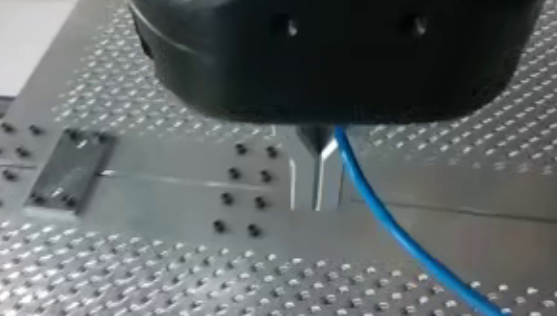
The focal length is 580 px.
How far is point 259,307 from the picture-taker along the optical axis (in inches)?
17.57

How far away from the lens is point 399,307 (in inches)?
17.30

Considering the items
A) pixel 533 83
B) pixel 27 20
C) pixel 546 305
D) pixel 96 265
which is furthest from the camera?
pixel 27 20

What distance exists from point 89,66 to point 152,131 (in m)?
0.136

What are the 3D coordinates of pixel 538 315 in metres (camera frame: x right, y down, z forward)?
(0.192, 0.116, 0.430)

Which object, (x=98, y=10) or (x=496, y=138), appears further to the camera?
(x=98, y=10)

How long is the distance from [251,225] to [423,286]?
14.8 cm

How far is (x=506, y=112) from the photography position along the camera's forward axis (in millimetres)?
569

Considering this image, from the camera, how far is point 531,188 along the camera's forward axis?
0.506m

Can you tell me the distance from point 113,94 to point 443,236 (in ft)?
1.193

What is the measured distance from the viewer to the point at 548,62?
2.009ft

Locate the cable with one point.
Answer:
[414, 253]

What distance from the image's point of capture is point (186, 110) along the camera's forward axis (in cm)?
59.6

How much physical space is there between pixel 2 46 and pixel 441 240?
5.679 ft

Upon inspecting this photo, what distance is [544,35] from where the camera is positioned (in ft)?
2.102

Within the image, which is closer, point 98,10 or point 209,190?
point 209,190

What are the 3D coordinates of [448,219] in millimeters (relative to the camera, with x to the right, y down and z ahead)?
(143, 52, 491)

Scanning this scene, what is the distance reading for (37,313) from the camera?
45.3cm
